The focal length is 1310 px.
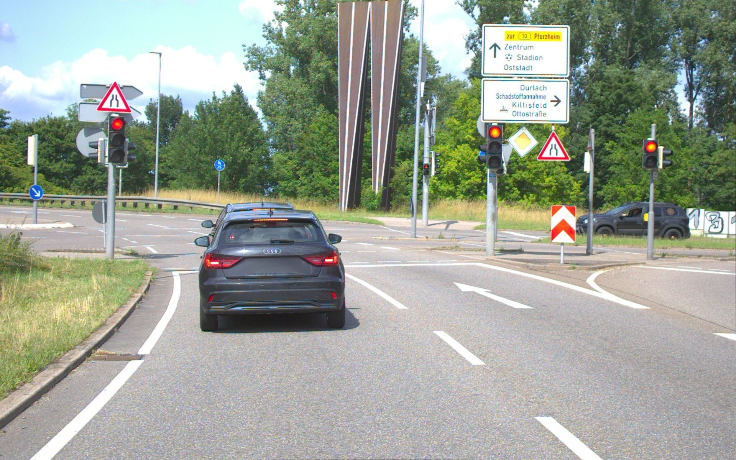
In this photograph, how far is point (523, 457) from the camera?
7.83 metres

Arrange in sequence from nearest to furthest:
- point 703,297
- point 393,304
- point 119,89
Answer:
point 393,304
point 703,297
point 119,89

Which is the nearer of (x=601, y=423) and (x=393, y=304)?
(x=601, y=423)

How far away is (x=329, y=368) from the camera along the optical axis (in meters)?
12.0

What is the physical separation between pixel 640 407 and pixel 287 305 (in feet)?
18.7

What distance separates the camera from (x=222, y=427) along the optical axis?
9040 mm

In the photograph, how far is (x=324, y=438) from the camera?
8.68 metres

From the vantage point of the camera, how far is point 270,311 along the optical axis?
14.9m

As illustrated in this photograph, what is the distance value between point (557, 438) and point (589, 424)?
67 centimetres

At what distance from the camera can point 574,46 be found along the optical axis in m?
33.2

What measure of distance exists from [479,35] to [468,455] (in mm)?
26297

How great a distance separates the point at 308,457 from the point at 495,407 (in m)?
2.26

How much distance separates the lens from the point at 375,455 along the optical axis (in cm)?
798

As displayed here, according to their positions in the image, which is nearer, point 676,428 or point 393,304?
point 676,428

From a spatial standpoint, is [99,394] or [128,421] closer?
[128,421]

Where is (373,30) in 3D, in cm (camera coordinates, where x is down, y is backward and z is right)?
(-1092, -7418, 45)

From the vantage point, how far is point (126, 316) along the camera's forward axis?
16.6 m

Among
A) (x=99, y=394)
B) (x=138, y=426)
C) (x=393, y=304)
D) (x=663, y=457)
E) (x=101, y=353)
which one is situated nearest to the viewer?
(x=663, y=457)

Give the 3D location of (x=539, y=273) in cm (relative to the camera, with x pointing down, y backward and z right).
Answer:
(94, -2539, 335)

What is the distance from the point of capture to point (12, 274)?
20.4 m

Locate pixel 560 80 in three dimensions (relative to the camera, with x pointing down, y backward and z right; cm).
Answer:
(-365, -3322, 494)

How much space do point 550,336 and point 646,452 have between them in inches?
263

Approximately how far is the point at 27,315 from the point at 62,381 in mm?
4625
